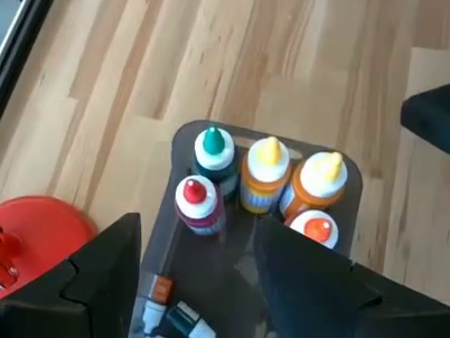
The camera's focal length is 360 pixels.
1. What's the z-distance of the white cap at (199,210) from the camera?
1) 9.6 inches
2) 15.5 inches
1) 9.6 inches
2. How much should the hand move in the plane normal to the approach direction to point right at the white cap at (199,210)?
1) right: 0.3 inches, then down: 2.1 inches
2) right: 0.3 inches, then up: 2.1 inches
1) right: 0.3 inches, then down: 2.1 inches
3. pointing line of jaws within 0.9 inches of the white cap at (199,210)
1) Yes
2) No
2) No
